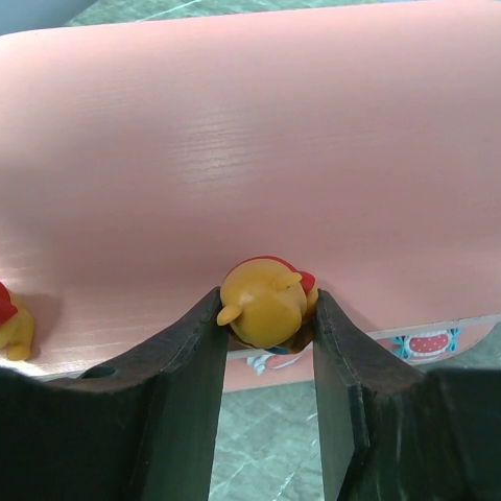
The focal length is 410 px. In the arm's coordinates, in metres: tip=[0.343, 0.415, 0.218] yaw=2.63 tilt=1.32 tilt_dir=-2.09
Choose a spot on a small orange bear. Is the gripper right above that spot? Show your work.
Small orange bear: at (266, 301)
Going straight down, the gripper lands at: (270, 299)
Gap right in the picture ≈ 0.001 m
Gap up in the picture ≈ -0.016 m
Picture right, in the arm's axes = (cos(yaw), sin(yaw)) = (cos(2.63), sin(2.63)) = (-0.872, 0.490)
Picture up, in the arm's axes = (-sin(yaw), cos(yaw)) = (-0.490, -0.872)
Move = gap right * picture right + gap up * picture up = 0.001 * (-0.872, 0.490) + (-0.016) * (-0.490, -0.872) = (0.007, 0.014) m
New position = tip + move = (0.343, 0.415) + (0.007, 0.014) = (0.350, 0.429) m
Distance to move = sqrt(0.007^2 + 0.014^2) = 0.016 m
Lined up (within 0.02 m)? 0.016 < 0.02, so yes
